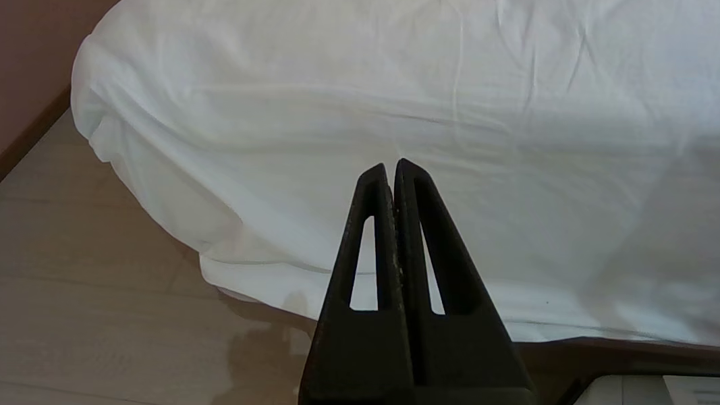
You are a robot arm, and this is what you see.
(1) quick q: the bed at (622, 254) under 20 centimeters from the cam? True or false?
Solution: false
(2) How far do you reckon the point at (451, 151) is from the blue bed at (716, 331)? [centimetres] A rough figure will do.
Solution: can't see any blue bed
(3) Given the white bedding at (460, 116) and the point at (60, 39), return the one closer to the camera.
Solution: white bedding at (460, 116)
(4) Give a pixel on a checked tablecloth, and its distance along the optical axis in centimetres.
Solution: no checked tablecloth visible
